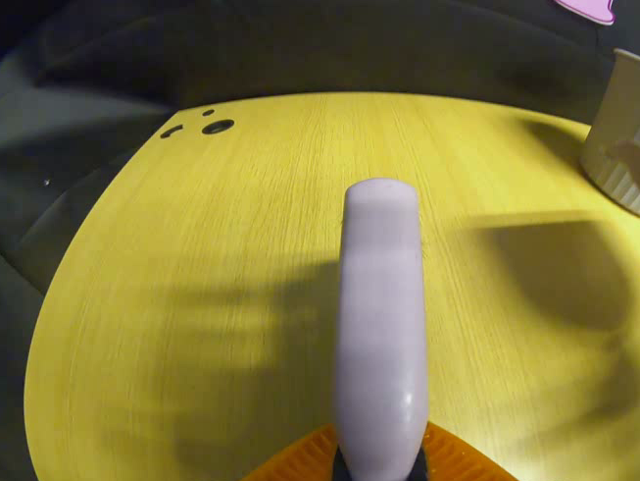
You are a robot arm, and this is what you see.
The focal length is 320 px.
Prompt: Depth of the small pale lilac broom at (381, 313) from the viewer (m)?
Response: The small pale lilac broom at (381, 313) sits about 0.111 metres away.

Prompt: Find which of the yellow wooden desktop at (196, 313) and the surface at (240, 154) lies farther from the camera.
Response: The surface at (240, 154) is the farther one.

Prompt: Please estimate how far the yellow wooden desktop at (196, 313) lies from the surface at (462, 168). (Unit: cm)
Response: About 33.4 centimetres, straight-line.

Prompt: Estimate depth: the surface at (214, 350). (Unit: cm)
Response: Approximately 21.1 centimetres.

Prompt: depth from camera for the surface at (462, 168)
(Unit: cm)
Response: Roughly 34.3 centimetres.

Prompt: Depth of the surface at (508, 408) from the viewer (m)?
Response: Close to 0.152 metres.

